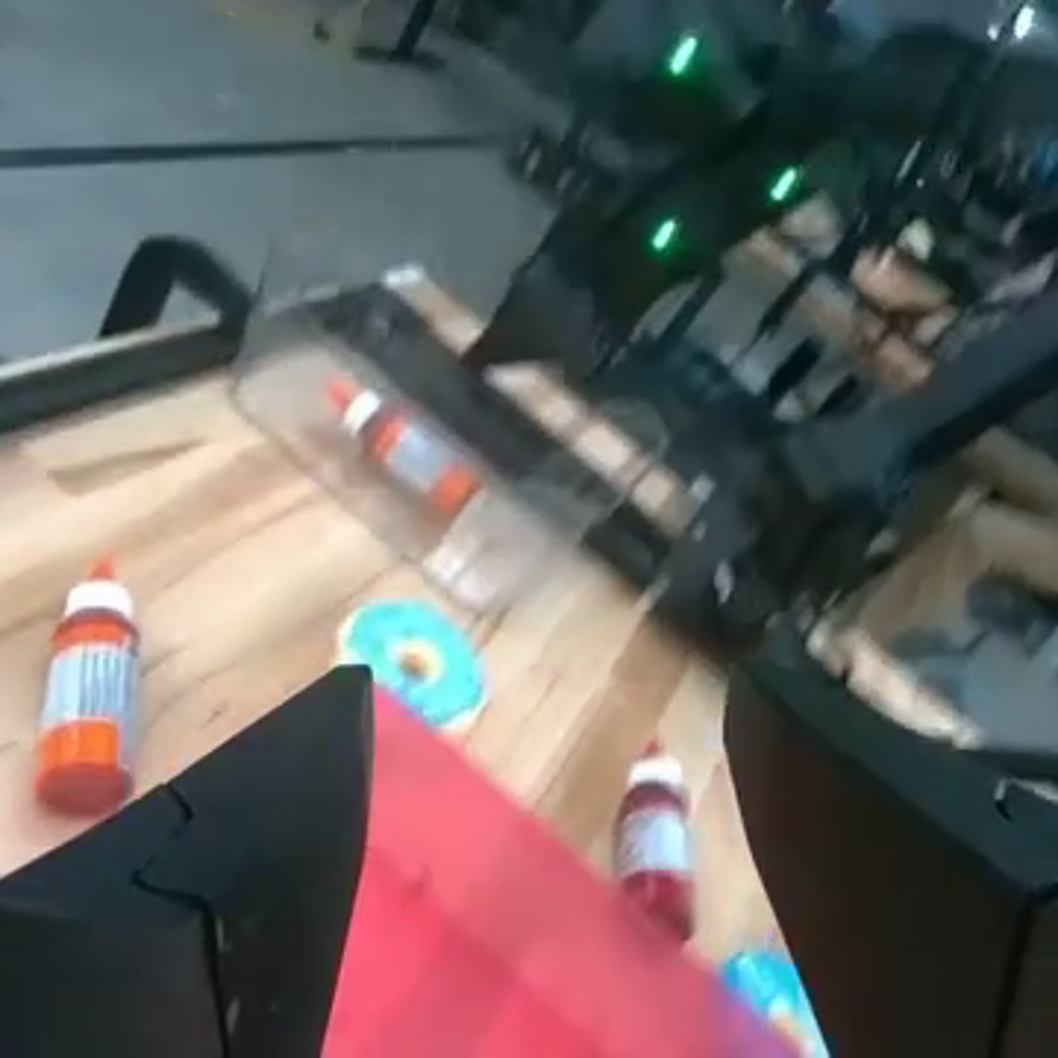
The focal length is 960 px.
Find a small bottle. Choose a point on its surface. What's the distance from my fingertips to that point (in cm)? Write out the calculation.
Where the fingertips would meet: at (564, 705), depth ≈ 11.0 cm
Small bottle: at (89, 718), depth ≈ 35.9 cm
Ahead = object depth − fingertip depth = 35.9 − 11.0 = 24.9 cm
Right of the fingertips ≈ -15.6 cm
Down from the fingertips ≈ 4.9 cm
Straight-line distance = √(ahead² + right² + down²) = √(24.9² + (-15.6)² + 4.9²) = 29.8 cm
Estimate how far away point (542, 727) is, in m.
0.538
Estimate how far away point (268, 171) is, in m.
3.014
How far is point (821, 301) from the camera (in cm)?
175.7
